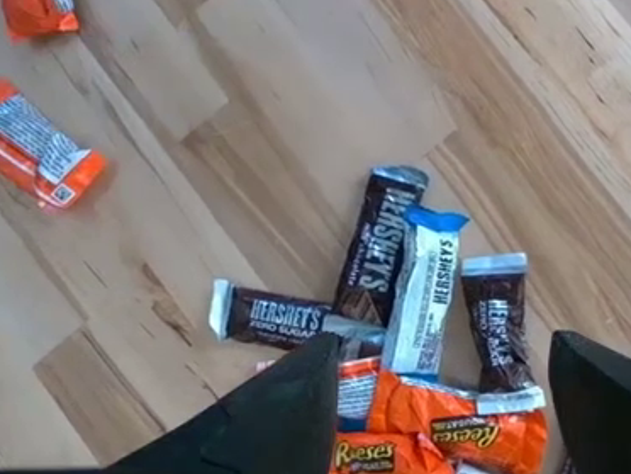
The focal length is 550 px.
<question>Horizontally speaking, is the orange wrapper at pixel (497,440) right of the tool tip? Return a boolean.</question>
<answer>true</answer>
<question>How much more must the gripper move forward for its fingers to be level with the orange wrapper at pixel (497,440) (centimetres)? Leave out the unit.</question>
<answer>11.8</answer>
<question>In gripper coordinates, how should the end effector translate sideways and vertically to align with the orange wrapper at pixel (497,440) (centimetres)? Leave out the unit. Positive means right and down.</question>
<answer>3.5, 11.4</answer>
